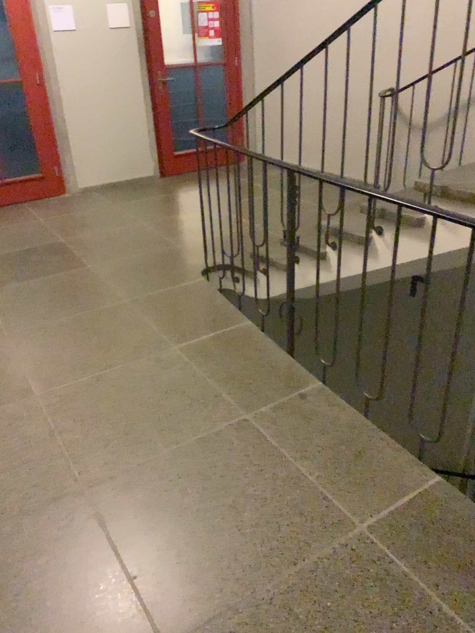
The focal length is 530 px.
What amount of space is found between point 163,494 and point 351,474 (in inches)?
26.2

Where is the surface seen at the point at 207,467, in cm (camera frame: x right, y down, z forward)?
(-11, 58, 194)

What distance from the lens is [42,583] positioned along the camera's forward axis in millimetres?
1547

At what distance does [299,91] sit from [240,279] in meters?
1.18

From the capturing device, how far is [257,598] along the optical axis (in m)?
1.48

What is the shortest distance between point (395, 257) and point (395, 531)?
1.29m

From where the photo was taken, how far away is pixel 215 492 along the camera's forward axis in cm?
183

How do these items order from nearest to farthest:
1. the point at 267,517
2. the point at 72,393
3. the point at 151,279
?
the point at 267,517 < the point at 72,393 < the point at 151,279

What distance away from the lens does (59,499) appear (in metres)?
1.83

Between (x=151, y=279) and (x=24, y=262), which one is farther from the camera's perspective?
(x=24, y=262)

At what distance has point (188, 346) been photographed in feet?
8.93

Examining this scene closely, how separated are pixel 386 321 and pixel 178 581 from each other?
1180 mm

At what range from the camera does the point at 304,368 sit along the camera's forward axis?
7.95 feet

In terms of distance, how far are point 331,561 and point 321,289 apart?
4.13 ft

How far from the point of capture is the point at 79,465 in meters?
1.97

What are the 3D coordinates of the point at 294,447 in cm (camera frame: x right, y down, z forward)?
(22, 53, 202)

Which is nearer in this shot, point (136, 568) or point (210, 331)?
point (136, 568)

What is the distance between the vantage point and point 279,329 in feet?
9.21

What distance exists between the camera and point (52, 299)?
3289 mm

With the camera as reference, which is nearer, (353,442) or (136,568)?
(136,568)

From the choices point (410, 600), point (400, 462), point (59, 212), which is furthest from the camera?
point (59, 212)

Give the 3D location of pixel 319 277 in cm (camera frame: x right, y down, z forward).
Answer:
(41, -16, 265)

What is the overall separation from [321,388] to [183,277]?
1498 mm
